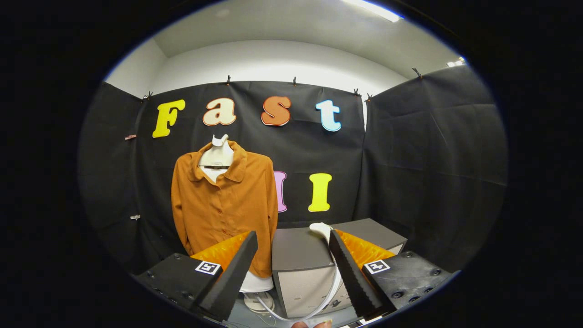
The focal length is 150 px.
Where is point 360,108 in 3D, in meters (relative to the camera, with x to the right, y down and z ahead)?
(0.575, -0.629, 1.117)

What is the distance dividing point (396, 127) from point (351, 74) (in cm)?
83.0

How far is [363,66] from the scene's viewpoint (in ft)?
3.770

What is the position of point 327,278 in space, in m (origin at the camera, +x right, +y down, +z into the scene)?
(0.115, 0.431, 0.375)

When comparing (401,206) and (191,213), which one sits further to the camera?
(401,206)

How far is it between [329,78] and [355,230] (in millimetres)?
1329

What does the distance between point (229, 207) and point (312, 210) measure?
0.700 metres

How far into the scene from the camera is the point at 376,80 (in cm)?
117.7

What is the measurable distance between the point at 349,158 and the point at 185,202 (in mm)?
1103

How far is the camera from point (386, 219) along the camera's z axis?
850mm

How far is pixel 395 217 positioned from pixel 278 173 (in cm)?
86.5

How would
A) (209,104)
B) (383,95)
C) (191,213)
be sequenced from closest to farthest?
(191,213), (209,104), (383,95)

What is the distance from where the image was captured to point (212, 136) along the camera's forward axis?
84.7 cm

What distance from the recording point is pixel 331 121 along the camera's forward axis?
1.044 meters

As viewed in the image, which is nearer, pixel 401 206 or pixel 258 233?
pixel 258 233

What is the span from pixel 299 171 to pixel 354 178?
475 millimetres

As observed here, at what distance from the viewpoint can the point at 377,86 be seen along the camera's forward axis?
117.1 cm

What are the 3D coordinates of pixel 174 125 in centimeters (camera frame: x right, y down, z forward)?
(-85.0, -36.8, 74.9)

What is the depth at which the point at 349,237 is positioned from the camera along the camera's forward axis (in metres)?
0.123

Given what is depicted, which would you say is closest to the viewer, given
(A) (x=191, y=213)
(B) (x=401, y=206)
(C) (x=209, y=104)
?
(A) (x=191, y=213)

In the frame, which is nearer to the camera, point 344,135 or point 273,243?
point 273,243

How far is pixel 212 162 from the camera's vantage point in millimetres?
507

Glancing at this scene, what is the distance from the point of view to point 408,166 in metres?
0.720
